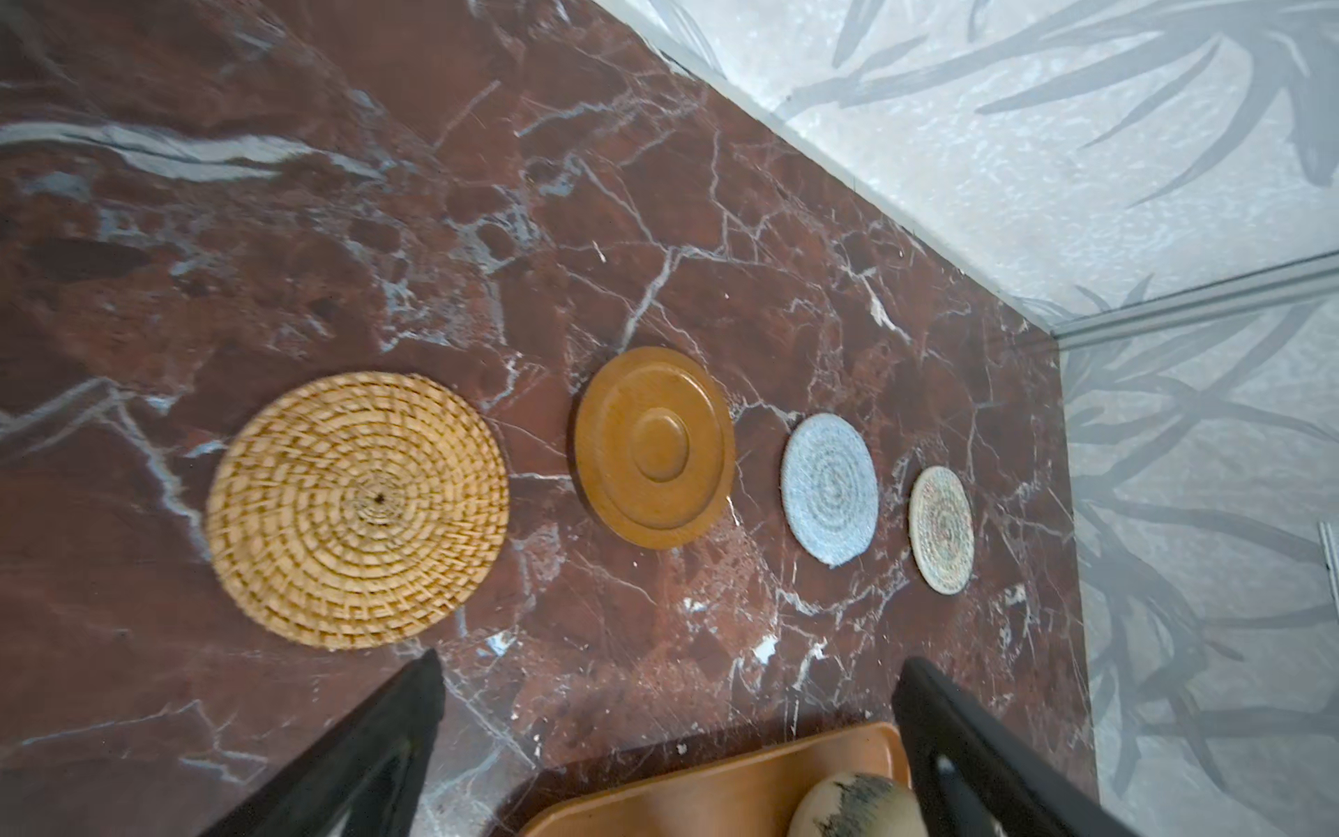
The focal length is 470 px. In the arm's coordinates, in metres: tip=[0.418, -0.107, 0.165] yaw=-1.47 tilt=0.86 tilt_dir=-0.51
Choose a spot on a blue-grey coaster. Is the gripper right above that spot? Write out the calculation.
Blue-grey coaster: at (830, 486)
Spot straight below the gripper: (480, 594)
Offset right in the image ≈ 0.246 m
Offset up in the image ≈ 0.054 m
Image right, in the arm's axes = (cos(yaw), sin(yaw)) = (cos(-1.47), sin(-1.47)) = (0.101, -0.995)
Image up, in the arm's axes = (-sin(yaw), cos(yaw)) = (0.995, 0.101)
Move = offset right × image right + offset up × image up = 0.246 × (0.101, -0.995) + 0.054 × (0.995, 0.101) = (0.079, -0.239) m
Goal = tip + move = (0.418, -0.107) + (0.079, -0.239) = (0.497, -0.346) m
Length of the move = √(0.079² + (-0.239)²) = 0.252 m
Lined up (within 0.02 m)? 0.252 ≥ 0.02, so no
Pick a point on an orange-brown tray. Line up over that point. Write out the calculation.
Orange-brown tray: at (736, 797)
Spot straight below the gripper: (480, 594)
Offset right in the image ≈ 0.153 m
Offset up in the image ≈ -0.119 m
Image right, in the arm's axes = (cos(yaw), sin(yaw)) = (cos(-1.47), sin(-1.47)) = (0.101, -0.995)
Image up, in the arm's axes = (-sin(yaw), cos(yaw)) = (0.995, 0.101)
Move = offset right × image right + offset up × image up = 0.153 × (0.101, -0.995) + (-0.119) × (0.995, 0.101) = (-0.103, -0.164) m
Goal = tip + move = (0.418, -0.107) + (-0.103, -0.164) = (0.315, -0.271) m
Length of the move = √((-0.103)² + (-0.164)²) = 0.194 m
Lined up to begin with (within 0.02 m)? 0.194 ≥ 0.02, so no
